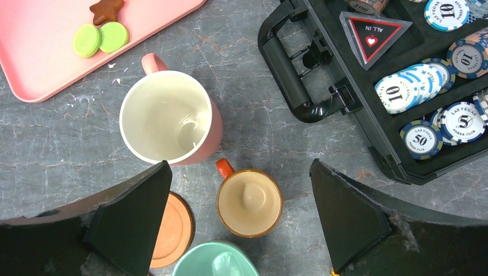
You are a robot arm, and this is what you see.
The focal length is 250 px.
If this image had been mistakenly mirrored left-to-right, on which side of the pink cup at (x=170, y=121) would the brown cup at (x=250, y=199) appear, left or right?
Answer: Left.
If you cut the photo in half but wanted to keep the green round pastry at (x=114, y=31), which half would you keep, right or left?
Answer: Left.
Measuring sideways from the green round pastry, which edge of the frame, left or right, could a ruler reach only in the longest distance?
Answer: Right.
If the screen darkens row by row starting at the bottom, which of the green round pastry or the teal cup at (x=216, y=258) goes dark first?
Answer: The teal cup.
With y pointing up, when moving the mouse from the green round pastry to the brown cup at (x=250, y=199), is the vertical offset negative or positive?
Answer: Negative.
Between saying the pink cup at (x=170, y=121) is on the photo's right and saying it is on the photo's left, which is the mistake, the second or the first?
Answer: The first.
